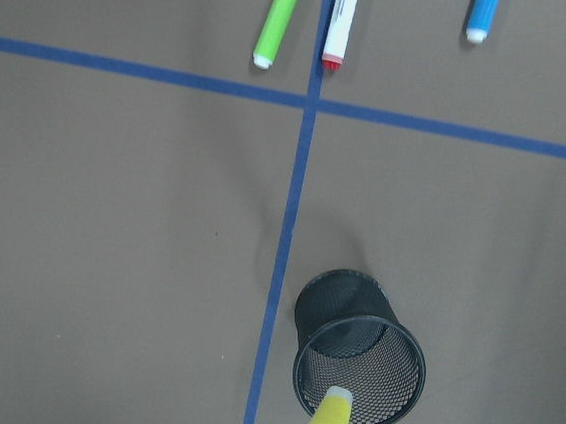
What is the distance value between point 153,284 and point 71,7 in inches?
8.86

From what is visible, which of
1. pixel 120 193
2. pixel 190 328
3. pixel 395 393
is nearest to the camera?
pixel 395 393

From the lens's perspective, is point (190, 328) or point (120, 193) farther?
point (190, 328)

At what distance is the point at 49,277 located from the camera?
0.398 metres

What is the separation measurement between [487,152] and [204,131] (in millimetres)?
226

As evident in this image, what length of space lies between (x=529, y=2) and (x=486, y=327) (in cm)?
26.5

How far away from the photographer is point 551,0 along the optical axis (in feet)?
1.139

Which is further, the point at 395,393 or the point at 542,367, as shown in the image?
the point at 542,367

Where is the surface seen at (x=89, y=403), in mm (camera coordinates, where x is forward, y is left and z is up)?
(426, 177, -176)

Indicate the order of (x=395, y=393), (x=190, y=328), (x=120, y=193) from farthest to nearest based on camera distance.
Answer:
1. (x=190, y=328)
2. (x=120, y=193)
3. (x=395, y=393)

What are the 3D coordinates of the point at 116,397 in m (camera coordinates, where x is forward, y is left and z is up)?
(0.425, 0.153, -0.170)

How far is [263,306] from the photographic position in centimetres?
40.4

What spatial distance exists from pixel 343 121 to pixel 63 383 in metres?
0.339

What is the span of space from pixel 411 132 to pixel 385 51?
0.065 m

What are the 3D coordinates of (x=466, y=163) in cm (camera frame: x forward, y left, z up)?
(37.5, -14.8, 3.9)

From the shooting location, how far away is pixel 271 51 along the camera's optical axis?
346mm

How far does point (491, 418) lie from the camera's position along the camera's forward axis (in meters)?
0.429

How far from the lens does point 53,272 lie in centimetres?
39.7

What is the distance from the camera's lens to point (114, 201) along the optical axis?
0.383 m

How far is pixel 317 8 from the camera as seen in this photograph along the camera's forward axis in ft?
1.148

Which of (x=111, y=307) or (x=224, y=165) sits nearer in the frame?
(x=224, y=165)

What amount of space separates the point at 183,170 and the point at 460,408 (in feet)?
1.081

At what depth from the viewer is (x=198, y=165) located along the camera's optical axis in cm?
37.6
